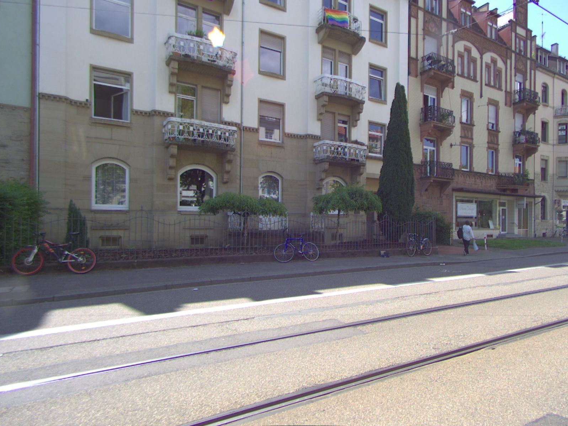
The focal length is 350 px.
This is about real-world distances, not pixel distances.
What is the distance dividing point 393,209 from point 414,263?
356 centimetres

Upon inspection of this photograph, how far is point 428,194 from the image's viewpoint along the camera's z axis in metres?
24.2

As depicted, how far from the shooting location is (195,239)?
644 inches

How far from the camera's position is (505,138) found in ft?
94.3

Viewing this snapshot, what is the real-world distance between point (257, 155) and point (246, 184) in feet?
5.17

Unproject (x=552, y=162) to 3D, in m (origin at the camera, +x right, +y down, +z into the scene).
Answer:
(25.80, -4.67, 32.15)

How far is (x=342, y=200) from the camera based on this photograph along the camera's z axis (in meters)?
14.3

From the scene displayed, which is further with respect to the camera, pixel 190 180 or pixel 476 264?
pixel 190 180

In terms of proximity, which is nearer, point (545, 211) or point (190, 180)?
point (190, 180)

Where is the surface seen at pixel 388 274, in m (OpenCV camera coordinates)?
(2.88, 1.62, 9.45)

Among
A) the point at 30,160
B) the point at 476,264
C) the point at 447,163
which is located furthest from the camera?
the point at 447,163

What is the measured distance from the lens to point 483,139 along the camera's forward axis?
27.3 meters

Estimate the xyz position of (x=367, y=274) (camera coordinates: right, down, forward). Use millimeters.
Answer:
(2316, 1614, 9481)

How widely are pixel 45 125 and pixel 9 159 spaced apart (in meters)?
1.73

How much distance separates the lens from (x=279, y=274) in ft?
30.6

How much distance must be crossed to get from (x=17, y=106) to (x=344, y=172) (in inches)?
592

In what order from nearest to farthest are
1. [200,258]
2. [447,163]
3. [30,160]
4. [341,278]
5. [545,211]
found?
[341,278] < [200,258] < [30,160] < [447,163] < [545,211]

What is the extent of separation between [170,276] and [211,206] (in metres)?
5.47

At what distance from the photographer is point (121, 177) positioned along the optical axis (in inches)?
623

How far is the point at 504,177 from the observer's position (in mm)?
28642

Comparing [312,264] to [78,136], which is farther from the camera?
[78,136]

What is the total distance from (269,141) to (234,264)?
9.43m

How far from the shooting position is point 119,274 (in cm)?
865
